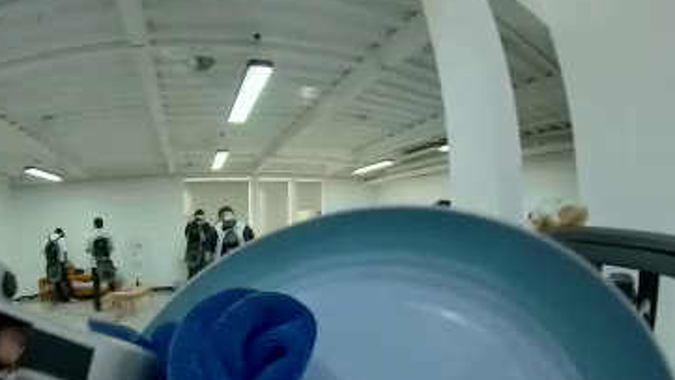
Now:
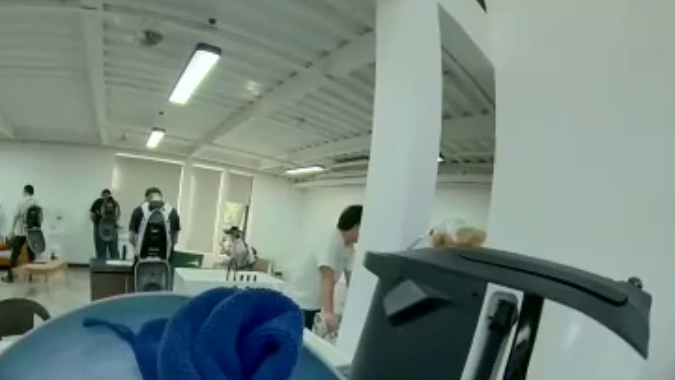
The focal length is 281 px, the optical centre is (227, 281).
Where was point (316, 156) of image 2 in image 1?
[384, 150]
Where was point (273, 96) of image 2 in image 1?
[330, 98]
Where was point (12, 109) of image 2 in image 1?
[81, 151]
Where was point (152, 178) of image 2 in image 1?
[222, 198]
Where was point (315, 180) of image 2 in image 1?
[385, 176]
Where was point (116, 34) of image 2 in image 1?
[169, 66]
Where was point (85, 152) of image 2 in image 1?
[155, 182]
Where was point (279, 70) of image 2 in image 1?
[332, 71]
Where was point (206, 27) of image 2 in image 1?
[253, 43]
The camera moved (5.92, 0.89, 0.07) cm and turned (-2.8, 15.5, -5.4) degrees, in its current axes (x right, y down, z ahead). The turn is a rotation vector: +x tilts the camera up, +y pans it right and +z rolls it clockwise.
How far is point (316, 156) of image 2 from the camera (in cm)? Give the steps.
Match in image 1: (384, 150)
Lens distortion: too large to triangulate
Estimated depth ≈ 433.1 cm
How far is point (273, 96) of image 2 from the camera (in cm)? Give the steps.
Match in image 1: (330, 98)
Lens distortion: too large to triangulate
Estimated depth ≈ 272.6 cm
